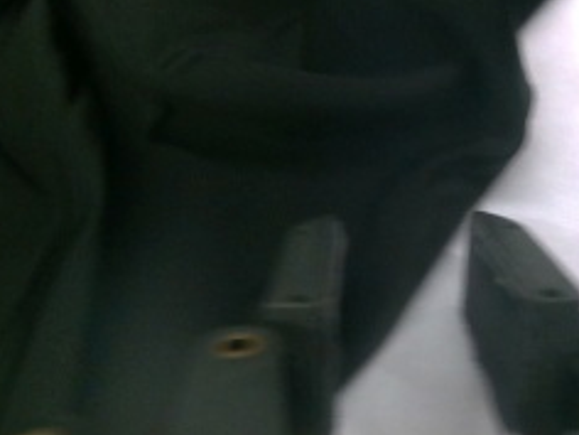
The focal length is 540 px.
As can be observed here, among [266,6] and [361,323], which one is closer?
[361,323]

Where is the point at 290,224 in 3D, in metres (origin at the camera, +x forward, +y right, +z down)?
(0.112, 0.001, 0.002)

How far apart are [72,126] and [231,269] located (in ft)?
0.201

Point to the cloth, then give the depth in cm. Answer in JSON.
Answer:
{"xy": [204, 89], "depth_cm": 12.9}

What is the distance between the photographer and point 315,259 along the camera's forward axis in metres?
0.084

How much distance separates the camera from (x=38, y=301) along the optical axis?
11.5 cm

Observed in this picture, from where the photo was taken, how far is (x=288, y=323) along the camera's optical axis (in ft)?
0.229

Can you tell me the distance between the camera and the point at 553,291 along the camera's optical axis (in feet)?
0.220

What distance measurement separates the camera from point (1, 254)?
0.126 meters

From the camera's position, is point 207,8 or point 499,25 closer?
point 499,25

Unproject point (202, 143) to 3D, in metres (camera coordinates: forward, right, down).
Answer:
(0.128, -0.020, -0.017)

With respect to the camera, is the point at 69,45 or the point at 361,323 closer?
the point at 361,323

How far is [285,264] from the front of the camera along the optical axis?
0.277ft

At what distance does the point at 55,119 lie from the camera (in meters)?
0.142

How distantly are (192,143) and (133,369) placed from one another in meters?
0.053

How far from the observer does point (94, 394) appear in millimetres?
101

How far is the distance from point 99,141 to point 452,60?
0.088m
